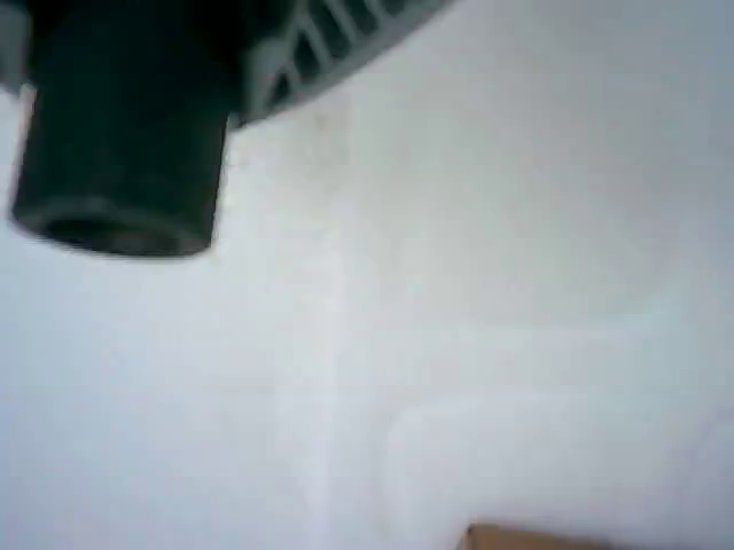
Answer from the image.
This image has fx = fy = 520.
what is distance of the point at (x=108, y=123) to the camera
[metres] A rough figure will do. 0.05 metres
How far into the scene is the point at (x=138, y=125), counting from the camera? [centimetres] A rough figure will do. 5 centimetres
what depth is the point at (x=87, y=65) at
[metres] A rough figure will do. 0.05 metres
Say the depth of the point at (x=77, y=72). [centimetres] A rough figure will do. 5 centimetres
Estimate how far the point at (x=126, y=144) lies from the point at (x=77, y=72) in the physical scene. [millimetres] 10 millimetres
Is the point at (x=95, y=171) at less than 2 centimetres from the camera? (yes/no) No
